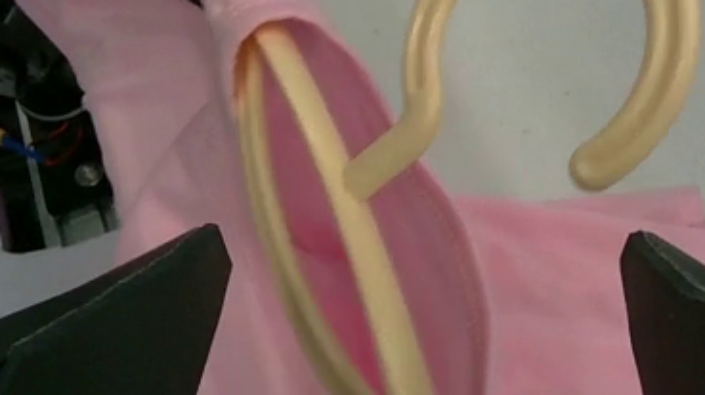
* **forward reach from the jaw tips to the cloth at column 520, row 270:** 7 in.
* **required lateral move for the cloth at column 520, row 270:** Right.
